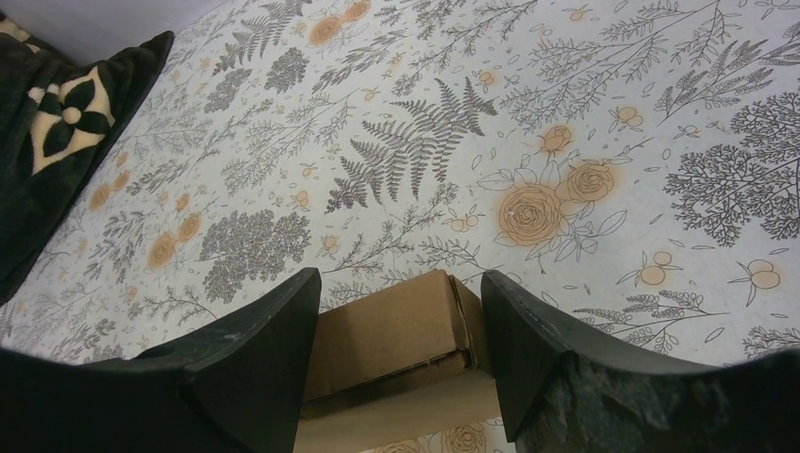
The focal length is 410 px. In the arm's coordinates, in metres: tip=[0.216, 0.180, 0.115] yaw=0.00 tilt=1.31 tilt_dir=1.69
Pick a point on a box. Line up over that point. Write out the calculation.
Box: at (398, 382)
Going straight down, the gripper lands at: (484, 331)
Error right in the image ~ 0.002 m
Error up in the image ~ -0.036 m
Image right, in the arm's axes = (cos(yaw), sin(yaw)) = (cos(0.00), sin(0.00)) = (1.000, 0.000)
Image up, in the arm's axes = (-sin(yaw), cos(yaw)) = (0.000, 1.000)
Move = error right * image right + error up * image up = 0.002 * (1.000, 0.000) + (-0.036) * (0.000, 1.000) = (0.002, -0.036) m
New position = tip + move = (0.216, 0.180) + (0.002, -0.036) = (0.218, 0.144) m
Length of the move = sqrt(0.002**2 + (-0.036)**2) = 0.036 m
Lined up before the move (within 0.02 m)? 0.036 >= 0.02, so no
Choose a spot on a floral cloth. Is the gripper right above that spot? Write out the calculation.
Floral cloth: at (375, 141)
Going straight down, the gripper lands at: (484, 331)
Error right in the image ~ -0.080 m
Error up in the image ~ 0.164 m
Image right, in the arm's axes = (cos(yaw), sin(yaw)) = (cos(0.00), sin(0.00)) = (1.000, 0.000)
Image up, in the arm's axes = (-sin(yaw), cos(yaw)) = (0.000, 1.000)
Move = error right * image right + error up * image up = -0.080 * (1.000, 0.000) + 0.164 * (0.000, 1.000) = (-0.080, 0.164) m
New position = tip + move = (0.216, 0.180) + (-0.080, 0.164) = (0.136, 0.344) m
Length of the move = sqrt((-0.080)**2 + 0.164**2) = 0.182 m
Lined up (within 0.02 m)? 0.182 >= 0.02, so no
